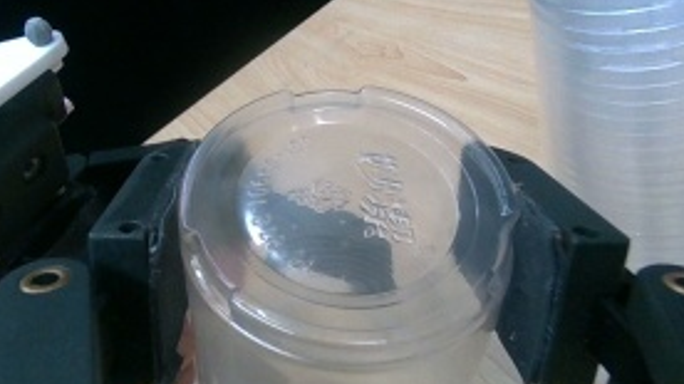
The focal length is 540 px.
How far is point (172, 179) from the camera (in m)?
0.092
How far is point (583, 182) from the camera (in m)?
0.155
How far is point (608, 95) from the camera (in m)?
0.129
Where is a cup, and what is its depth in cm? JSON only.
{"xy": [348, 199], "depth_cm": 9.0}
